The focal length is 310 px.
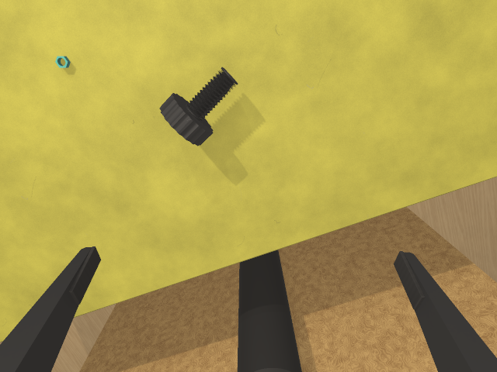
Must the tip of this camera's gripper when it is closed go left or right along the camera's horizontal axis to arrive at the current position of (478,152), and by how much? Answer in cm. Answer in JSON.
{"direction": "right", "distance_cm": 23.4}

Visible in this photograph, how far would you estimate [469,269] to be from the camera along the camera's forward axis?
1.796 ft

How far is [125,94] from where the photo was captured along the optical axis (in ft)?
0.959

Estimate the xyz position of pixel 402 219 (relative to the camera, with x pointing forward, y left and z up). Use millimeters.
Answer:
(745, -368, -79)

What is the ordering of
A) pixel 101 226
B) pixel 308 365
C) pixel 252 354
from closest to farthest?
pixel 101 226 → pixel 252 354 → pixel 308 365

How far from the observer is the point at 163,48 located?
0.279 metres

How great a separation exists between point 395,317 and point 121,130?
1.647 ft

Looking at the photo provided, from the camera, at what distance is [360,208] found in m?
0.337

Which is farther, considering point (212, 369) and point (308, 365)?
point (212, 369)

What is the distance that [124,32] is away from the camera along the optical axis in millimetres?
274

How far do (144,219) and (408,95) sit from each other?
0.294 meters

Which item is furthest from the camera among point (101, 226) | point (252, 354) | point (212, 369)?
point (212, 369)

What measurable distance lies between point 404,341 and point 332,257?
25.2 centimetres

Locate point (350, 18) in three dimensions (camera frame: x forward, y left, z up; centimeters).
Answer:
(27.3, -8.8, 14.7)

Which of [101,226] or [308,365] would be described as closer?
[101,226]

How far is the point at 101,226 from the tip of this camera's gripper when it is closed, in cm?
28.4

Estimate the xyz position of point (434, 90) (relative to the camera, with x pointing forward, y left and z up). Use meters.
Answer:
(0.295, -0.176, 0.090)

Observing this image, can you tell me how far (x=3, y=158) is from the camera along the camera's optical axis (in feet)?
1.022

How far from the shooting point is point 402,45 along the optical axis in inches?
11.06

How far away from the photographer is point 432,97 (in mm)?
298

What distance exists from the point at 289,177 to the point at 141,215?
16.3 cm

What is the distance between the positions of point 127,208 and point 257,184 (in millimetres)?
142

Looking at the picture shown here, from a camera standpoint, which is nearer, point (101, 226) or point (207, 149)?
point (207, 149)

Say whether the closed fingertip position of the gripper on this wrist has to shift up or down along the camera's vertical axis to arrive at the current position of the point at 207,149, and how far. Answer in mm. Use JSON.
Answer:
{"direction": "up", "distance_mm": 60}

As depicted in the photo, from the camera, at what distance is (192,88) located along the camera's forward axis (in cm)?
29.1

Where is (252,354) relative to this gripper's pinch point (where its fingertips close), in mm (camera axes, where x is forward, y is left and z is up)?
(314, -6, -204)

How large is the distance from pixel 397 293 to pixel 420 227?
20.8 cm
